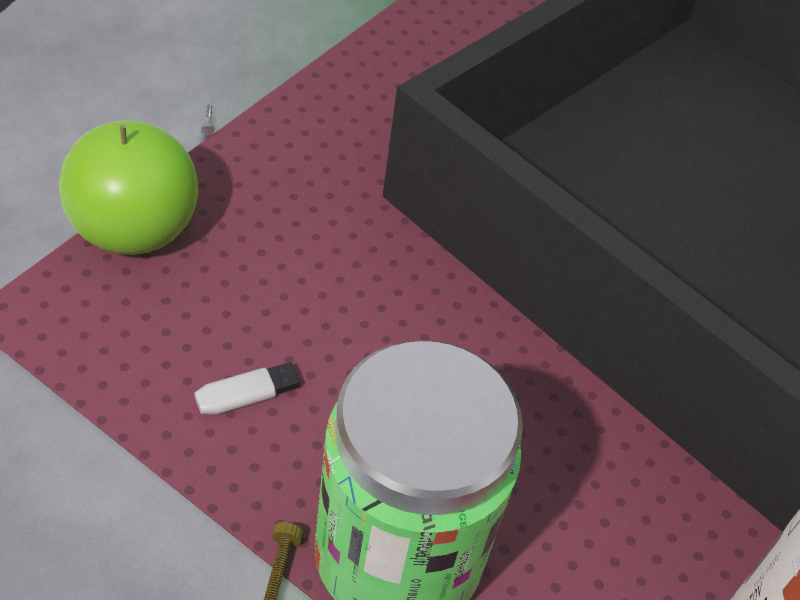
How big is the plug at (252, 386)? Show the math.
Physical size ~ 4.6 cm
Opposite edges: (197, 403), (296, 373)
Size in pixels = sqrt((296 - 197)**2 + (403 - 373)**2) = 103 px
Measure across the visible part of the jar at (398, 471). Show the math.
Physical size ~ 6.7 cm
Opposite edges: (323, 464), (514, 483)
Size in pixels = sqrt((514 - 323)**2 + (483 - 464)**2) = 192 px
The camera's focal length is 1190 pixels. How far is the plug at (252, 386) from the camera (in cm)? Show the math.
Distance from the camera = focal length * physical size / size in pixels = 1190 * 4.6 / 103 = 53.1 cm
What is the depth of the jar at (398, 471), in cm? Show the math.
Distance from the camera = focal length * physical size / size in pixels = 1190 * 6.7 / 192 = 41.5 cm
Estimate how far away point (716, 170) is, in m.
0.645
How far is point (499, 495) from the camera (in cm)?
40.7
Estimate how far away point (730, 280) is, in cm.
59.7
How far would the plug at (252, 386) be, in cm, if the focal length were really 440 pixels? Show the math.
Distance from the camera = focal length * physical size / size in pixels = 440 * 4.6 / 103 = 19.7 cm
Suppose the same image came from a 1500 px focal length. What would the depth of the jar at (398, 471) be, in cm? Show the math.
Distance from the camera = focal length * physical size / size in pixels = 1500 * 6.7 / 192 = 52.3 cm
